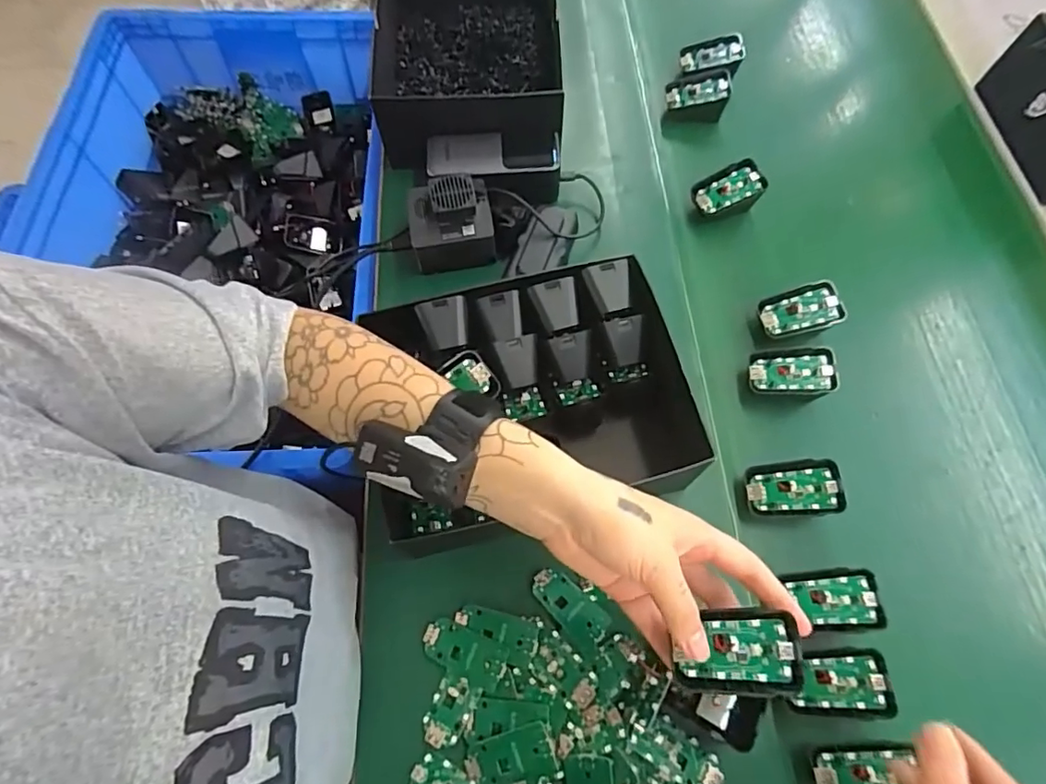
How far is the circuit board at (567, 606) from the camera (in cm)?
41.8
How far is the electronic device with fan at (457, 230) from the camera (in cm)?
53.4
